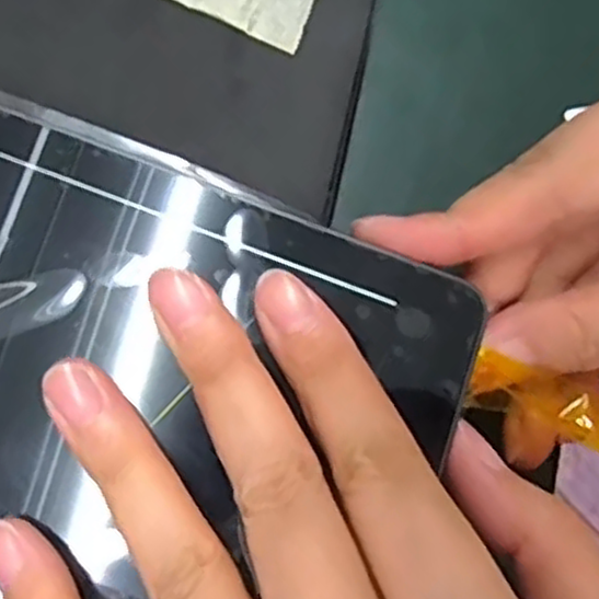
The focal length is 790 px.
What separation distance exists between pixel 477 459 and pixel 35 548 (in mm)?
88

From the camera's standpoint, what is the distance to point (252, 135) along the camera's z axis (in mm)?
182

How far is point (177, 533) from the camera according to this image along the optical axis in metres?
0.141

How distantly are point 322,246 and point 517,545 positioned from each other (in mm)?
71

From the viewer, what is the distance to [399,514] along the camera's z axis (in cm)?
13.6

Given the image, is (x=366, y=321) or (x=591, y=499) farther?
(x=591, y=499)

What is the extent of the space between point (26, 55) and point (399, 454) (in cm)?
12.4

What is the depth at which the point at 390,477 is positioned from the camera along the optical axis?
0.141m

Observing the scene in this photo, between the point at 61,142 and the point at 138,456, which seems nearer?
the point at 138,456

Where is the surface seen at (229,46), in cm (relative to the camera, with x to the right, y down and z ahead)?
(-1.7, -6.1, 18.6)

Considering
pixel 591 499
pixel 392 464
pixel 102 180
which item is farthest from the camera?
pixel 591 499

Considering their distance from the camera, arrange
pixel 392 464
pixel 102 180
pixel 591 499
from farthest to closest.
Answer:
pixel 591 499 > pixel 102 180 > pixel 392 464

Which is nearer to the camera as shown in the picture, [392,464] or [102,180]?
[392,464]

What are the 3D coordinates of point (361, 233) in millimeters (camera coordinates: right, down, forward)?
(14, -15, 177)

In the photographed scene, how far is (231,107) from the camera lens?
183 mm

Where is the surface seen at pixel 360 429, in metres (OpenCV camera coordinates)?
(0.011, 0.024, 0.146)

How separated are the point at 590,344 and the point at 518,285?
2.1 centimetres

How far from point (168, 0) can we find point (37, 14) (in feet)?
0.103

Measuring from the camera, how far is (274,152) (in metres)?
0.182

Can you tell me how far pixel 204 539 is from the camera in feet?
0.466

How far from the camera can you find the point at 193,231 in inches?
6.67

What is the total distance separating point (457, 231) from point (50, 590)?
105 millimetres

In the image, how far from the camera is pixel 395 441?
14.6 centimetres
